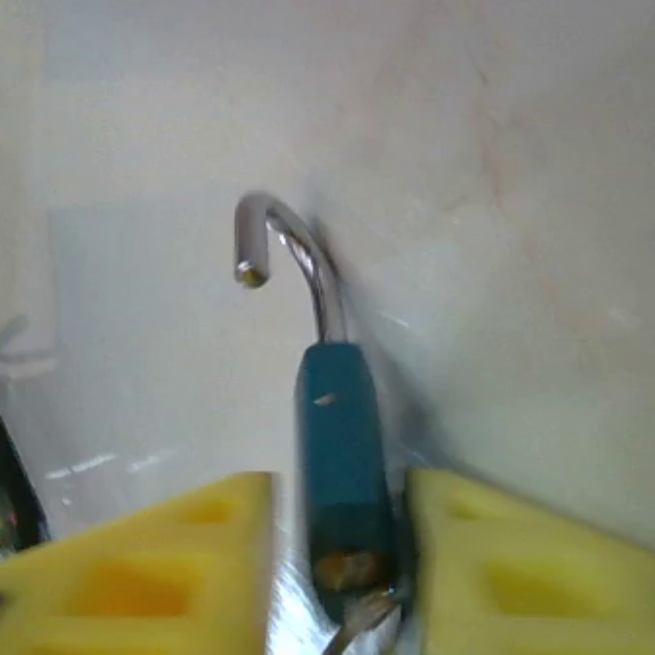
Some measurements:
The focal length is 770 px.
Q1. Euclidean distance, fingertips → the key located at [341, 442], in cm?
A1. 1.1

